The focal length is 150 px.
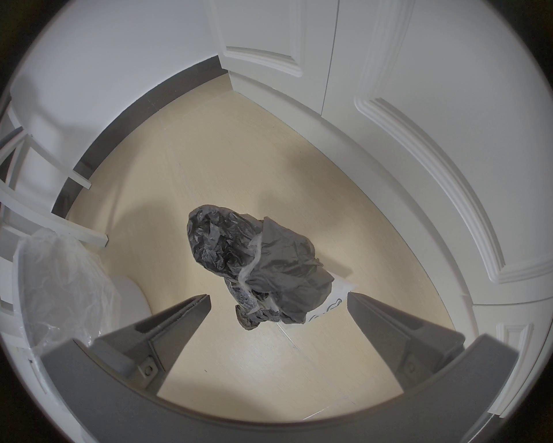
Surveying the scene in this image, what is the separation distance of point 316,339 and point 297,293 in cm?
18.9

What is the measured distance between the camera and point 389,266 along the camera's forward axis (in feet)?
0.699

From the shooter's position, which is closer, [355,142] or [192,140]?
[355,142]

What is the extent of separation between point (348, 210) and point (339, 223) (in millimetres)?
30

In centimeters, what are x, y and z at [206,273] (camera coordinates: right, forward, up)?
(-11.6, 22.6, -8.4)

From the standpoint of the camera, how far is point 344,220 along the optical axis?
24.3cm

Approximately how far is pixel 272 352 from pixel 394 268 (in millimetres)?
244

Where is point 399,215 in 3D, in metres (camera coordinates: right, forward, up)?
(0.202, 0.204, 0.013)

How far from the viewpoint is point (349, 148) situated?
0.210 metres

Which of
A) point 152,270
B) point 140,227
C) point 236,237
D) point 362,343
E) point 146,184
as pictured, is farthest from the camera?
point 146,184

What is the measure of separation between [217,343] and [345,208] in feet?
1.028

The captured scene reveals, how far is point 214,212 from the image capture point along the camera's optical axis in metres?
0.085

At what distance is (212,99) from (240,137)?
26.4cm

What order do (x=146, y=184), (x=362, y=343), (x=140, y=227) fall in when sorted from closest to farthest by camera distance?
(x=362, y=343), (x=140, y=227), (x=146, y=184)

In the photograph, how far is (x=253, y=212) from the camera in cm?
25.5

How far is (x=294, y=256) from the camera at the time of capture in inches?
3.34

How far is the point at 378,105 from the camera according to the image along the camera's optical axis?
121 mm

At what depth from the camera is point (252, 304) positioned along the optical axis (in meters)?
0.124

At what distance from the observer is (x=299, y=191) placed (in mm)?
263

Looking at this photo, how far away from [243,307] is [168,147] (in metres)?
0.442

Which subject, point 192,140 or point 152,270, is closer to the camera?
point 152,270

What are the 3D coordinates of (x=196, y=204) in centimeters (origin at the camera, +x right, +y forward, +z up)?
(-15.4, 26.6, 3.5)

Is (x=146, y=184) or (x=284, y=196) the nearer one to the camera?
(x=284, y=196)
